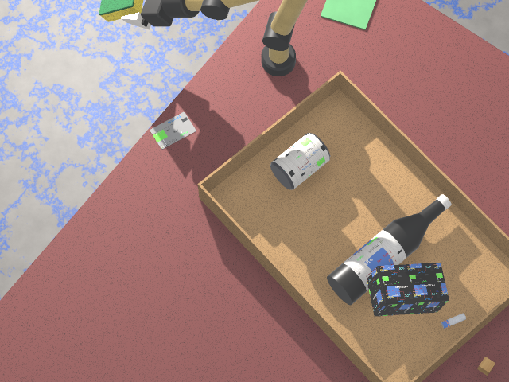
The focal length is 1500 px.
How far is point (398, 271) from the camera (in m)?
2.97
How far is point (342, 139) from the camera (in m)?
3.22
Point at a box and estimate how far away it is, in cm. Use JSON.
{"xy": [407, 289], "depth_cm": 296.0}
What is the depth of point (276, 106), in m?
3.25
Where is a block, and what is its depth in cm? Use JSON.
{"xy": [486, 366], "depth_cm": 300.0}
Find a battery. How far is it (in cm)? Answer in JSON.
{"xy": [453, 321], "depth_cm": 304.5}
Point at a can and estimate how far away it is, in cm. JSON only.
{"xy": [300, 161], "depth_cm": 312.2}
